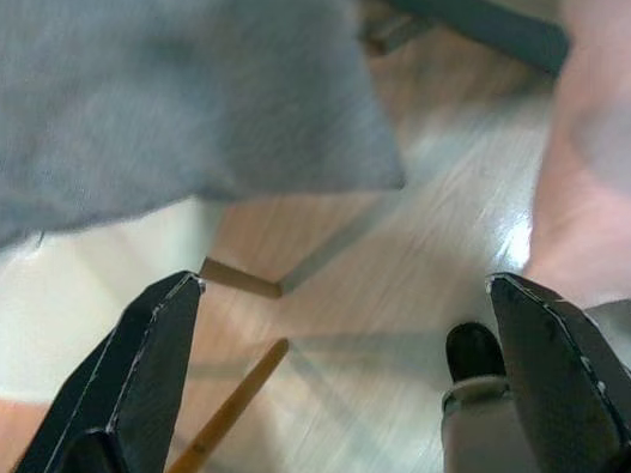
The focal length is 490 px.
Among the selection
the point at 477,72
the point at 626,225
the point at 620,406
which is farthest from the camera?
the point at 477,72

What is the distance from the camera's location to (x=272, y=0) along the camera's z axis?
167 millimetres

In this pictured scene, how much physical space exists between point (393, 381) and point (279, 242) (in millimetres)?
254

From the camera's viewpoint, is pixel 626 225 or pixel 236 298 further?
pixel 236 298

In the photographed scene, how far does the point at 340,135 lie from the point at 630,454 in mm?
148

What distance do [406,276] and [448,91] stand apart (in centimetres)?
25.1

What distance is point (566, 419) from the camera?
0.257 feet

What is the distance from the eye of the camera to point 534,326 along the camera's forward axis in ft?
0.299

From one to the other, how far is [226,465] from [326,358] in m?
0.244

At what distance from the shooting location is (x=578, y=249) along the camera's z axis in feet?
0.553

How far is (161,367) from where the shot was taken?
0.085 metres

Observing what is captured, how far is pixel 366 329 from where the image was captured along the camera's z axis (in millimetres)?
692

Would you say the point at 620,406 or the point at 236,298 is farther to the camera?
the point at 236,298

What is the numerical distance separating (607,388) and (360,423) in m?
0.679

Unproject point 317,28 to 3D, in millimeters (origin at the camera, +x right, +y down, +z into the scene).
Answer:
(1, -75, 172)

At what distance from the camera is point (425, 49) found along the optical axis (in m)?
0.630

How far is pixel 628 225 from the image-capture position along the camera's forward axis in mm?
153

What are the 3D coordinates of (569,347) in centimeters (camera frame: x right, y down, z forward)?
(4.1, 1.8, 7.9)

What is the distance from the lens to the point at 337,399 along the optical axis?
712 mm

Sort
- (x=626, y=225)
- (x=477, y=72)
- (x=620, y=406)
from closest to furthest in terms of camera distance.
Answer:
(x=620, y=406) → (x=626, y=225) → (x=477, y=72)

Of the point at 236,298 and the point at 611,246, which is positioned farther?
the point at 236,298

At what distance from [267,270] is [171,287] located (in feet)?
2.077

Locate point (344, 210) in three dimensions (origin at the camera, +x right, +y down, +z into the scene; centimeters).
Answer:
(4.0, -3.7, 68.7)
